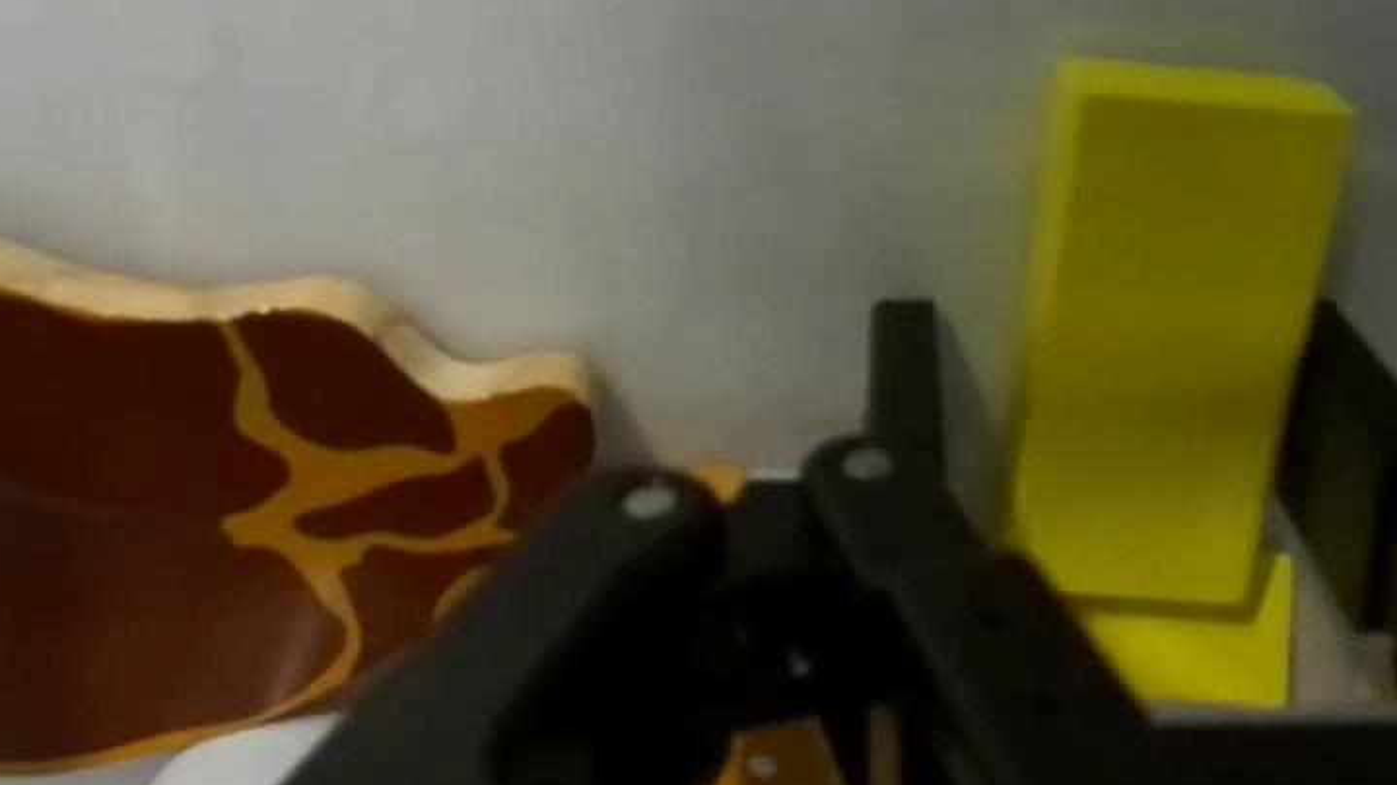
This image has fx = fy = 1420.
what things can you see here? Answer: there's a flat brown piece with tan veins that looks like a toy steak, a yellow block, another bit of yellow below it, and a black gripper on a grey surface.
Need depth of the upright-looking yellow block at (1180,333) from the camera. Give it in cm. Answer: 16 cm
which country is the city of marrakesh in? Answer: morocco
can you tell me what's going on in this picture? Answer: it's a close-up from a gripper's camera, with black fingers on either side of a yellow block and a brown, steak-like toy off to the left on a grey surface.
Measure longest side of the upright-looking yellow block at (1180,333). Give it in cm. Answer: 6 cm
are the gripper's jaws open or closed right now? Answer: the jaws look open, with a gap between the two black fingers.
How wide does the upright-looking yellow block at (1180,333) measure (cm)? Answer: 3 cm
